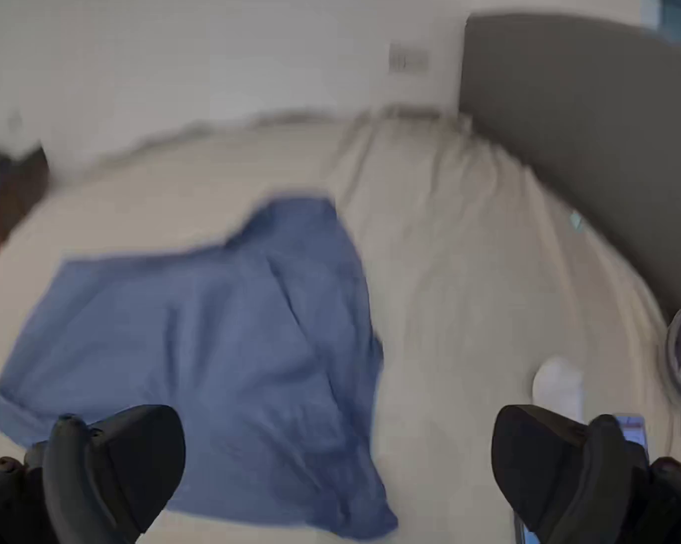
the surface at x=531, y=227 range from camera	51 centimeters
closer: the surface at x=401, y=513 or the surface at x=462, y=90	the surface at x=401, y=513
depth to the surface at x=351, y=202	59 centimeters
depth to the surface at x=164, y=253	50 centimeters
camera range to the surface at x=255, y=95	103 centimeters
